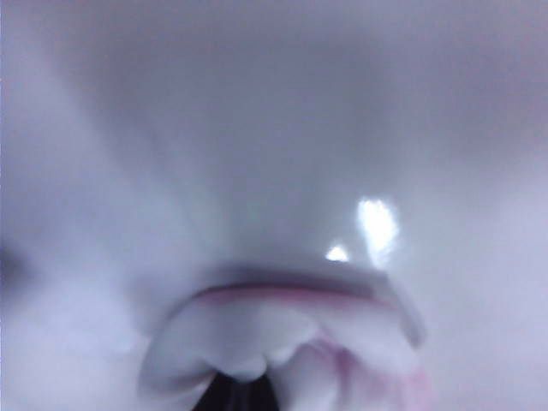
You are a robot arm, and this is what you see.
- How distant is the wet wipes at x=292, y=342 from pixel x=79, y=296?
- About 2.3 inches.
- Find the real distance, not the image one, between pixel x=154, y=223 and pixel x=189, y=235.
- roughly 0.4 inches
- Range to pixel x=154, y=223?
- Maybe 3.8 inches.
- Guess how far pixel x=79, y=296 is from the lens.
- Close to 4.1 inches.
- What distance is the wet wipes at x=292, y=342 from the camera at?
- Somewhere near 4.1 inches.
